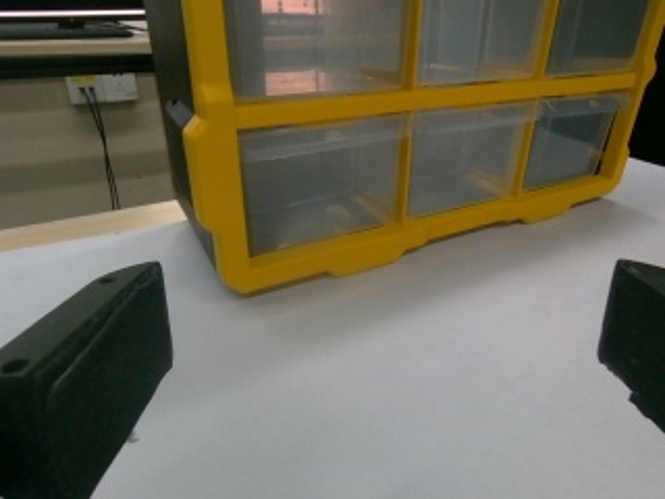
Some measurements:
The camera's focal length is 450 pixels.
From the look of it, the surface at 624,100 is 15.2 inches from the camera.
From the lens, the surface at 454,111 is about 12.1 inches away.
The estimated depth of the surface at 489,30 from the camera is 11.8 inches.
